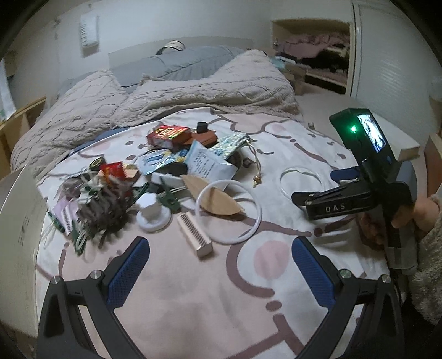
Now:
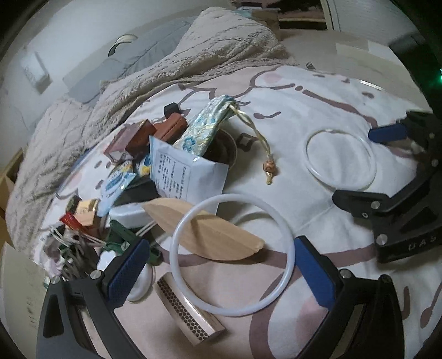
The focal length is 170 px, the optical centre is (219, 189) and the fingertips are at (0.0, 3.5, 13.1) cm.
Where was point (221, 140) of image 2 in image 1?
[235, 156]
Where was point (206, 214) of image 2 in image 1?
[218, 188]
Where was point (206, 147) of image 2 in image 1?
[228, 157]
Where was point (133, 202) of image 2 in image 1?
[169, 173]
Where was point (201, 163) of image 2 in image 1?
[224, 163]
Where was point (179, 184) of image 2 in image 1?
[207, 170]
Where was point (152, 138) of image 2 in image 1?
[195, 141]
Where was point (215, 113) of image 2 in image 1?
[238, 141]
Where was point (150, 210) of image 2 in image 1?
[187, 178]
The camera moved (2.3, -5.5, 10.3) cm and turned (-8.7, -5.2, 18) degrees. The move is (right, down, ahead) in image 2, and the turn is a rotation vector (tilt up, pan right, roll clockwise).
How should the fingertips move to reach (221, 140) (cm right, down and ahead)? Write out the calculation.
Match in image 1: (235, 156)
Lens distortion: small
Without the rotation = (235, 156) rotated by (8.7, 5.2, -18) degrees = (236, 122)
Parallax in y = 122 - 140 = -18 px
Pixels from centre = 122 - 189 = -67 px
Depth = (focal length × move down - pixels from centre × move ahead) / parallax = (170 × (-5.5) - (-67) × 10.3) / (-18) = (-935 - (-690.1)) / (-18) = -244.9 / (-18) = 13.6 cm
Right of the camera = (x - centre x) × depth / focal length = (221 - 219) × 13.6 / 170 = 0.2 cm
Down from the camera = (y - centre y) × depth / focal length = (140 - 189) × 13.6 / 170 = -3.9 cm
Offset = (right, down, depth) - fingertips = (0.2, -3.9, 13.6) - (0.0, 3.5, 13.1) = (0.2, -7.4, 0.5) cm
Between the fingers? no
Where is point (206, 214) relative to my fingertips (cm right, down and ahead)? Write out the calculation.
Match in image 1: (218, 188)
Lens distortion: small
Without the rotation = (218, 188) rotated by (8.7, 5.2, -18) degrees = (229, 160)
Parallax in y = 160 - 214 = -54 px
Pixels from centre = 160 - 189 = -29 px
Depth = (focal length × move down - pixels from centre × move ahead) / parallax = (170 × (-5.5) - (-29) × 10.3) / (-54) = (-935 - (-298.7)) / (-54) = -636.3 / (-54) = 11.8 cm
Right of the camera = (x - centre x) × depth / focal length = (206 - 219) × 11.8 / 170 = -0.9 cm
Down from the camera = (y - centre y) × depth / focal length = (214 - 189) × 11.8 / 170 = 1.7 cm
Offset = (right, down, depth) - fingertips = (-0.9, 1.7, 11.8) - (0.0, 3.5, 13.1) = (-0.9, -1.8, -1.3) cm
Between the fingers? no
